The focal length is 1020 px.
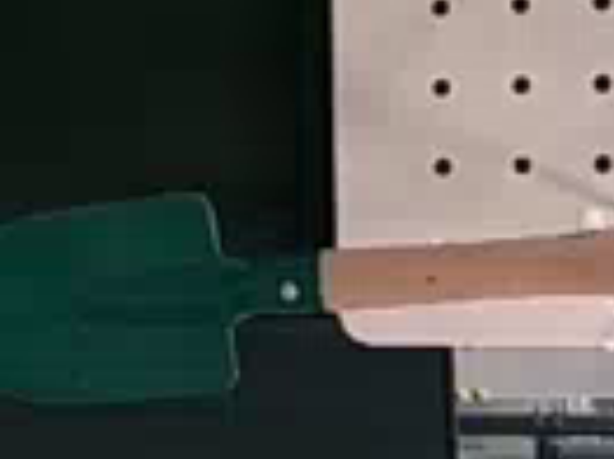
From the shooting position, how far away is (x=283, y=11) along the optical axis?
374 millimetres

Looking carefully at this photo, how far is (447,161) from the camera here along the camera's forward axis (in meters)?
0.355

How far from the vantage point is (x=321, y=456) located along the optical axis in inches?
15.26

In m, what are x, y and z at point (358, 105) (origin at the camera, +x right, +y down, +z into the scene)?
(0.019, -0.044, 0.358)

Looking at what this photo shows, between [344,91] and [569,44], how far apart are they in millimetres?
80

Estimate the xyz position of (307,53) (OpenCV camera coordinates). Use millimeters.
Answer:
(1, -64, 374)

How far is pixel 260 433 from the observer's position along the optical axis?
1.264 feet

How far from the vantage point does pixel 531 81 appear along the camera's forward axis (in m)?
0.351

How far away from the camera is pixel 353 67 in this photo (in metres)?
0.358

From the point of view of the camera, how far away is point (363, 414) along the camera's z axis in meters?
0.383

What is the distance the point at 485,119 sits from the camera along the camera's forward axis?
1.157 ft

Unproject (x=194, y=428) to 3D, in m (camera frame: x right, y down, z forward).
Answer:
(-0.041, 0.075, 0.387)

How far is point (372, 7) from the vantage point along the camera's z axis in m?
0.357
